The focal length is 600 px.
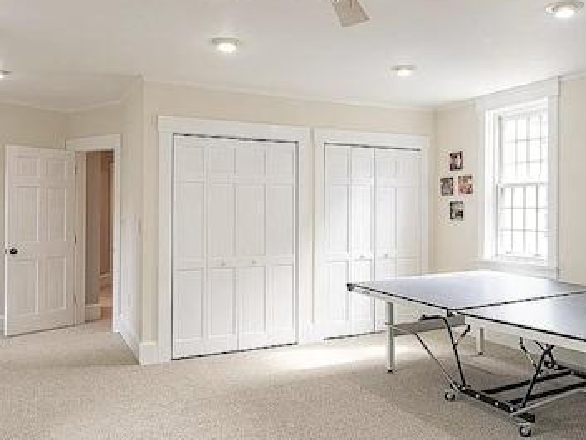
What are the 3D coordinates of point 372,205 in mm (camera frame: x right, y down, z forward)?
(800, -146, 5924)

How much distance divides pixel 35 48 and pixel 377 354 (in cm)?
343

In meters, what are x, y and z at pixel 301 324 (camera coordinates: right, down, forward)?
(0.09, 0.98, 5.58)

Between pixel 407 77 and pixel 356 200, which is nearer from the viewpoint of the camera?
pixel 407 77

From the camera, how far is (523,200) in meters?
5.26

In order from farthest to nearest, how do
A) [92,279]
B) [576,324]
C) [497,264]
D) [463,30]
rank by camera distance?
[92,279], [497,264], [463,30], [576,324]

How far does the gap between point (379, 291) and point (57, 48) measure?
272 centimetres

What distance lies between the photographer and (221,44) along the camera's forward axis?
3956 mm

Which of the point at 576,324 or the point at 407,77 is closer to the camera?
the point at 576,324

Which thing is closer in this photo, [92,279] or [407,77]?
[407,77]

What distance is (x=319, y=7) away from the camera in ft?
10.8

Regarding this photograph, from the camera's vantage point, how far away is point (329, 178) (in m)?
5.70

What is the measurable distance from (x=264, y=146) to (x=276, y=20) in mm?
1970

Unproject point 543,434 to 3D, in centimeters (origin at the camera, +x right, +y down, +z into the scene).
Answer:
(139, 119, 315)

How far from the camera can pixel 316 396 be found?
3.98 m

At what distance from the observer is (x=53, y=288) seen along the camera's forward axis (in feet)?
21.6

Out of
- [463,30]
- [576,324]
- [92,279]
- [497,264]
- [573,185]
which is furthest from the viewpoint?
[92,279]

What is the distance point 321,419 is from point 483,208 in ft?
9.52

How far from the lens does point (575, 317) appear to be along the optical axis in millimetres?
3044

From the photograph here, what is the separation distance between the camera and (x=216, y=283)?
5.24 meters

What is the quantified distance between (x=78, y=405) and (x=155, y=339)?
3.66 ft

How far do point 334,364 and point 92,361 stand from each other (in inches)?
79.8

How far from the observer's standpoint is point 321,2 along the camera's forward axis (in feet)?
10.5
